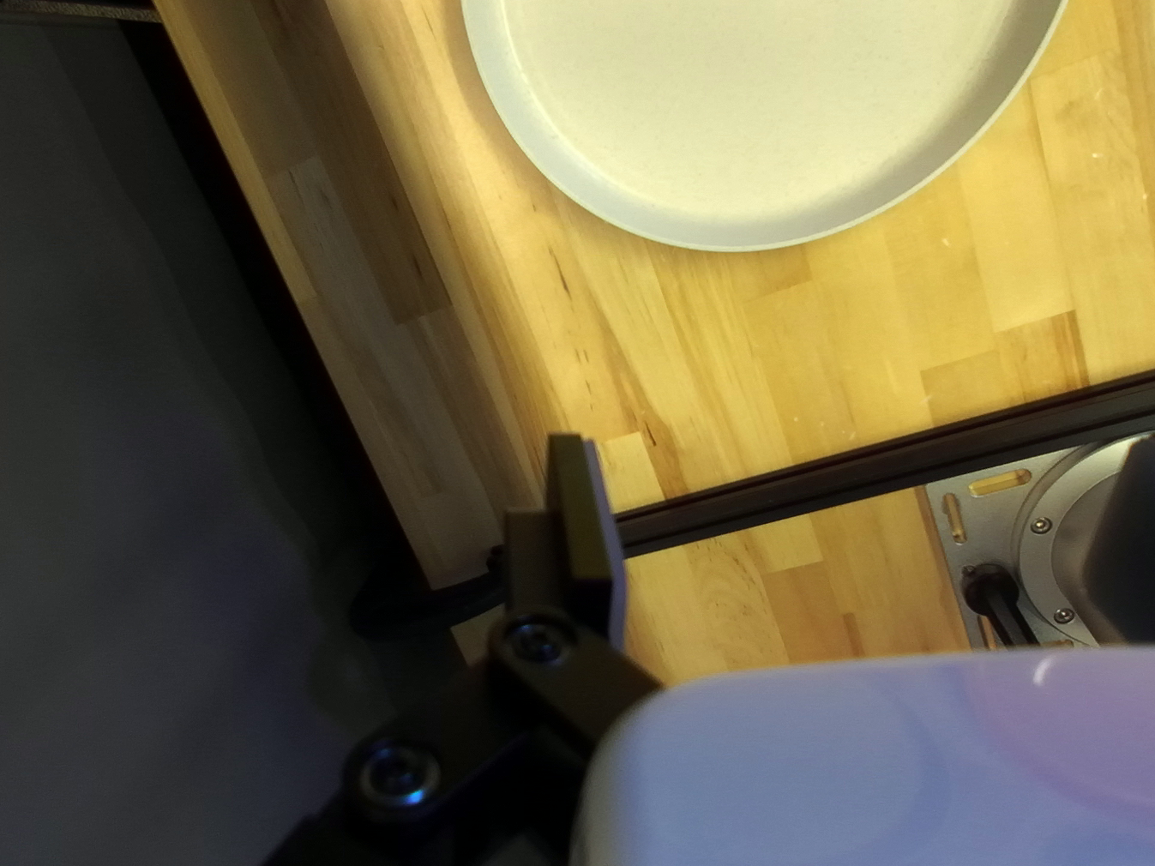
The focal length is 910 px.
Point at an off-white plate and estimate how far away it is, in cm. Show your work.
Position in the image: (736, 116)
Edge pixels: (502, 119), (993, 119)
Size in the image = 993 - 502 = 491 px
True size ≈ 21.4 cm
Distance = focal length * true size / size in the image = 910 * 21.4 / 491 = 39.7 cm
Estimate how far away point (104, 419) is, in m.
0.494
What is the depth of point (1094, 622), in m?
0.432
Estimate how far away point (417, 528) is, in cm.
54.5
